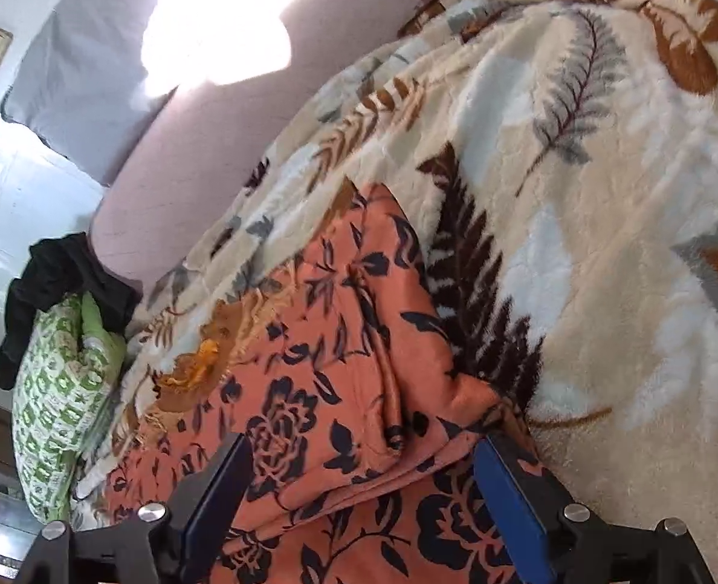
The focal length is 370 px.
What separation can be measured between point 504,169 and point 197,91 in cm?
46.0

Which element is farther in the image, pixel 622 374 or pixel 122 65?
pixel 122 65

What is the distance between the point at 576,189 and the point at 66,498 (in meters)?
0.94

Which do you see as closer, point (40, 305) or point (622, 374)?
point (622, 374)

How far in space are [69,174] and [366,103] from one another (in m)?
0.72

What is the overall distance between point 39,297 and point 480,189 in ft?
2.50

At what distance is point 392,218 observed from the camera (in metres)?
0.22

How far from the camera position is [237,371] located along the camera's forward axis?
274 mm

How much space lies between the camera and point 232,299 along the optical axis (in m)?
0.37

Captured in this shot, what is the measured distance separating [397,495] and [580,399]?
0.304 feet

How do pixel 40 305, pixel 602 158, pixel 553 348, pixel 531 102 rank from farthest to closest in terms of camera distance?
pixel 40 305
pixel 531 102
pixel 602 158
pixel 553 348

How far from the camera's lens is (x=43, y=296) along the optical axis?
1.732ft

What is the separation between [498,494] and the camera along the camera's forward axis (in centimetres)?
8.4

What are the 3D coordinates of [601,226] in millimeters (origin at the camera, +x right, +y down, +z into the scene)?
(117, -35, 151)

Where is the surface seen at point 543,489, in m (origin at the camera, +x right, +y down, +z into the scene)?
(0.045, 0.046, 0.072)

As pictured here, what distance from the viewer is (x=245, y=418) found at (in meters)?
0.24

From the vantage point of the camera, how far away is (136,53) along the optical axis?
44.5 cm

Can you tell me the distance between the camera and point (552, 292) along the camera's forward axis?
6.19 inches

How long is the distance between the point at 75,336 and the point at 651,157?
2.538 feet

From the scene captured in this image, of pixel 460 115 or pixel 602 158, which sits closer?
pixel 602 158

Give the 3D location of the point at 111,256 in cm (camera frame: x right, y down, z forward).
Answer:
(-41.0, -7.1, 52.0)

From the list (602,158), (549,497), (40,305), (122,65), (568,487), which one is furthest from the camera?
(40,305)

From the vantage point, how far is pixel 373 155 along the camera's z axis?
31.3 centimetres
